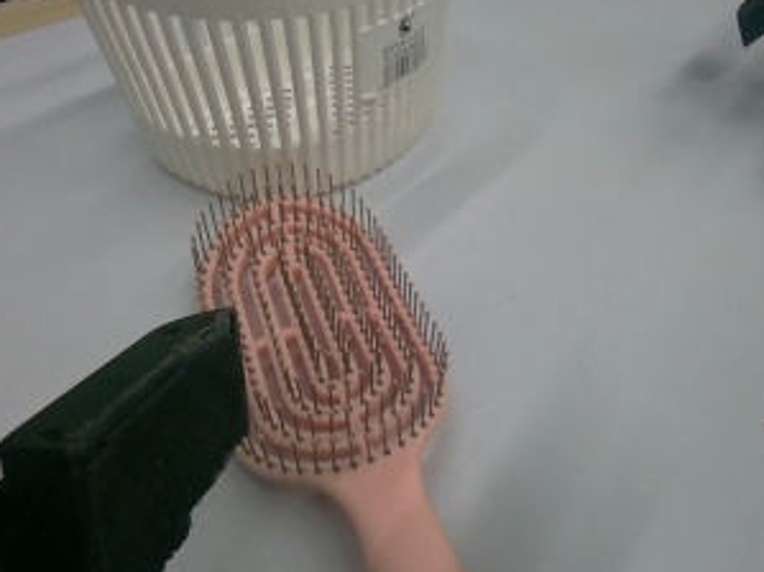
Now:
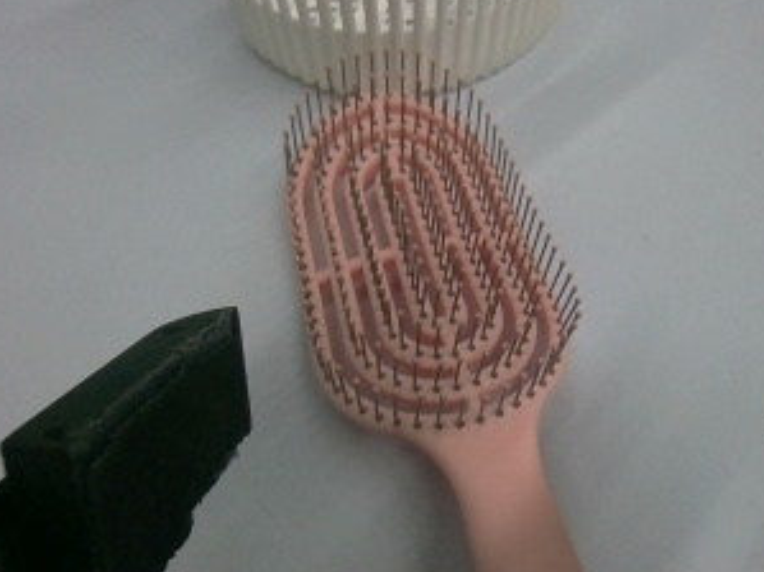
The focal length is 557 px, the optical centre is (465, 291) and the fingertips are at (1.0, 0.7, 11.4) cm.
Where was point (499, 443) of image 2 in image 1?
[387, 476]
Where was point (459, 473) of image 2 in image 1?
[354, 505]
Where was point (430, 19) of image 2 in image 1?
[315, 132]
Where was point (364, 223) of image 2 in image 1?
[265, 307]
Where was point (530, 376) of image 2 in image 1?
[414, 417]
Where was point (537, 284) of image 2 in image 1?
[420, 345]
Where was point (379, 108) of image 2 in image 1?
[275, 210]
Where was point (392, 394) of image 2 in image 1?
[294, 449]
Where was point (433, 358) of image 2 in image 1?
[328, 415]
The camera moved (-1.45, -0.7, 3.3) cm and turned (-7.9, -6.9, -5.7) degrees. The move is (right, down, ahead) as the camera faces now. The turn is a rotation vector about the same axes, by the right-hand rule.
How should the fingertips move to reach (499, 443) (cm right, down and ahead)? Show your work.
Same point in image 1: (387, 476)
Lens distortion: small
Corrected for the turn = (387, 476) rotated by (7.9, 6.9, 5.7) degrees = (443, 388)
Disparity in x = 443 − 499 = -56 px
Pixels from centre = 443 − 465 = -22 px
Depth = (focal length × move right − pixels from centre × move ahead) ÷ disparity = (557 × (-1.45) − (-22) × 3.3) ÷ (-56) = (-807.65 − (-72.6)) ÷ (-56) = -735.05 ÷ (-56) = 13.1 cm
Right of the camera = (x − centre x) × depth ÷ focal length = (499 − 465) × 13.1 ÷ 557 = 0.8 cm
Down from the camera = (y − centre y) × depth ÷ focal length = (443 − 291) × 13.1 ÷ 557 = 3.6 cm
From the fingertips = (right, down, depth) − fingertips = (0.8, 3.6, 13.1) − (1.0, 0.7, 11.4) = (-0.2, 2.9, 1.7) cm
Would the fingertips close on that exact spot? no
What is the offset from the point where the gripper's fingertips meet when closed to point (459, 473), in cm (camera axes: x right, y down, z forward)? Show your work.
Same point in image 1: (354, 505)
Lens distortion: small
Corrected for the turn = (354, 505) rotated by (7.9, 6.9, 5.7) degrees = (410, 410)
Disparity in y = 410 − 473 = -63 px
Pixels from centre = 410 − 291 = 119 px
Depth = (focal length × move down − pixels from centre × move ahead) ÷ disparity = (557 × (-0.7) − 119 × 3.3) ÷ (-63) = (-389.9 − 392.7) ÷ (-63) = -782.6 ÷ (-63) = 12.4 cm
Right of the camera = (x − centre x) × depth ÷ focal length = (459 − 465) × 12.4 ÷ 557 = -0.1 cm
Down from the camera = (y − centre y) × depth ÷ focal length = (473 − 291) × 12.4 ÷ 557 = 4.1 cm
From the fingertips = (right, down, depth) − fingertips = (-0.1, 4.1, 12.4) − (1.0, 0.7, 11.4) = (-1.1, 3.4, 1.0) cm
Would the fingertips close on that exact spot? no
